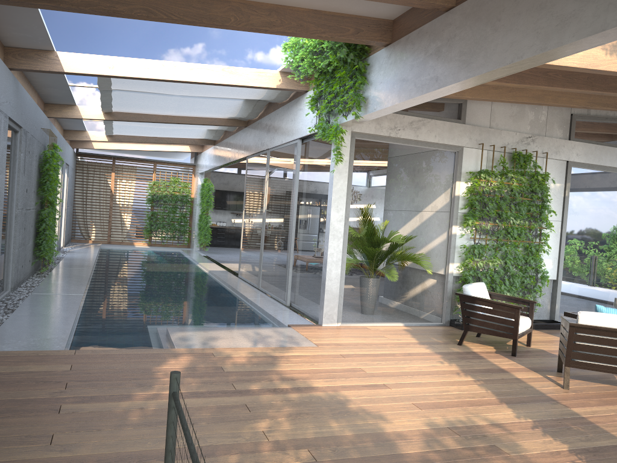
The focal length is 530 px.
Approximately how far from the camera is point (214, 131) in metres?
14.7

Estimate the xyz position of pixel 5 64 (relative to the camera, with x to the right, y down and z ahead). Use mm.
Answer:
(-3712, -2038, 6537)

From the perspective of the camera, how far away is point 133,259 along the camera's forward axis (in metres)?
14.9

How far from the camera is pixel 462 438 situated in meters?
3.71

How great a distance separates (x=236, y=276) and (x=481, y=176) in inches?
252

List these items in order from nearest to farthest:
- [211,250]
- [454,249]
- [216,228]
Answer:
[454,249]
[211,250]
[216,228]

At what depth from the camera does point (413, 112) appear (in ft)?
24.9

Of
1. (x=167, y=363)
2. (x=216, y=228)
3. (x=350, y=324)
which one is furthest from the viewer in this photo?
(x=216, y=228)

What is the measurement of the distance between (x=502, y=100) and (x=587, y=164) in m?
2.30

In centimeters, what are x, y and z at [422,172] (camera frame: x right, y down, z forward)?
(163, -84, 768)

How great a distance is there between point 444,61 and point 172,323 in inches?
185

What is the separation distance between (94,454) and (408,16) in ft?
15.9

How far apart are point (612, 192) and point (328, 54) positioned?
18.7 feet

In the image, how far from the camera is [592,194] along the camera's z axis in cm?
879

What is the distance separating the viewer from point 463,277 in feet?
25.6

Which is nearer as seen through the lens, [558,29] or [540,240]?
[558,29]

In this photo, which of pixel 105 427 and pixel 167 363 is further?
pixel 167 363

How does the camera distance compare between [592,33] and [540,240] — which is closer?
[592,33]

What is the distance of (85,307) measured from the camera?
776 centimetres

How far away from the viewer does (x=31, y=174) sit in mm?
9036

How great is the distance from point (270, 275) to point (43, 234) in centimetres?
424

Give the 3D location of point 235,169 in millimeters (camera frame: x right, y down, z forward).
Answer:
(-3004, -2555, 22104)

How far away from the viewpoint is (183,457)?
312 centimetres
